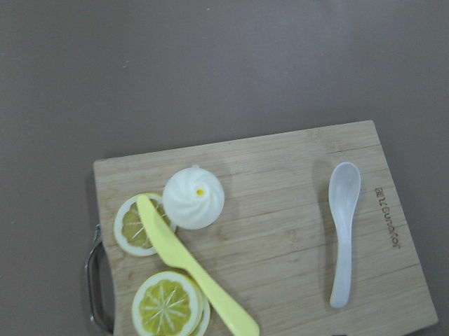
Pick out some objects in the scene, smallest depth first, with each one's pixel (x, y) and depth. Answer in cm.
lemon slice: [168, 303]; 28.8 cm
yellow plastic knife: [171, 250]; 30.7 cm
lemon slice: [129, 233]; 30.8 cm
wooden cutting board: [271, 245]; 34.2 cm
white spoon: [344, 185]; 36.7 cm

